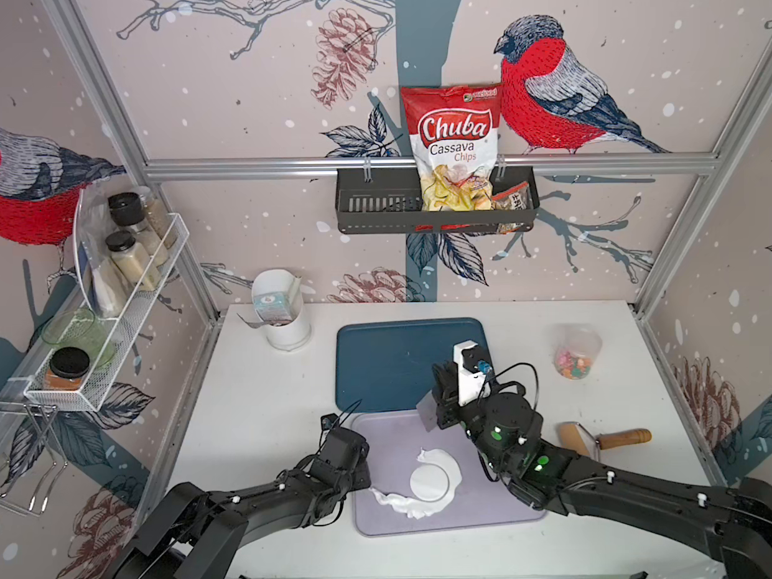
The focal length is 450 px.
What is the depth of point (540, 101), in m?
0.89
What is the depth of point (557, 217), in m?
1.10
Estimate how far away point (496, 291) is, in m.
1.25
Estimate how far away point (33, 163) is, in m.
0.71
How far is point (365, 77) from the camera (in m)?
0.85
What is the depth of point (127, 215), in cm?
79.9
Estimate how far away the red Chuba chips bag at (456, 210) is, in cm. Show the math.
Opposite edges: (422, 211), (491, 209)
True size: about 13.4 cm
Apparent size = sqrt((491 - 422)^2 + (211 - 209)^2) = 69 px
Depth = focal length * true size / apparent size = 450 * 13.4 / 69 = 87.4 cm
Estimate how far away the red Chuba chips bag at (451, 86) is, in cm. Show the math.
Opposite edges: (402, 87), (500, 84)
True size: about 17.3 cm
Apparent size = sqrt((500 - 402)^2 + (87 - 84)^2) = 98 px
Depth = focal length * true size / apparent size = 450 * 17.3 / 98 = 79.4 cm
